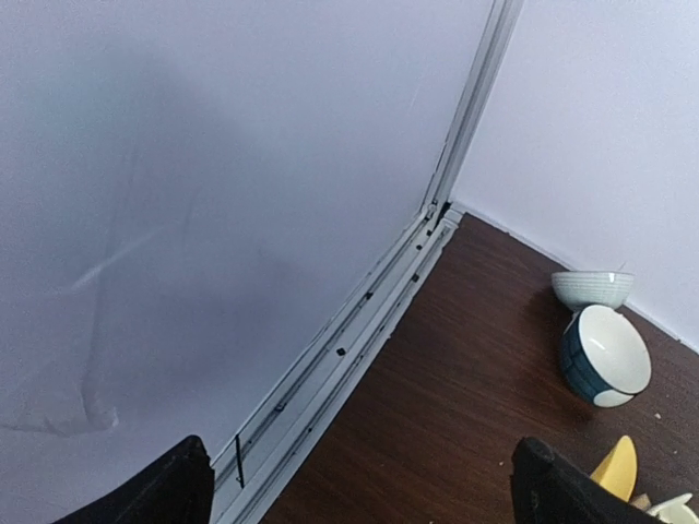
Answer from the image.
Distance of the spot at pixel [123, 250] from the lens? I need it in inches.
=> 4.2 in.
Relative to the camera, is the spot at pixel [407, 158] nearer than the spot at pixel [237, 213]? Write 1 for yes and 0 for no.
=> 0
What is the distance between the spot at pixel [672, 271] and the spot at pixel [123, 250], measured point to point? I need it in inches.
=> 25.3 in.
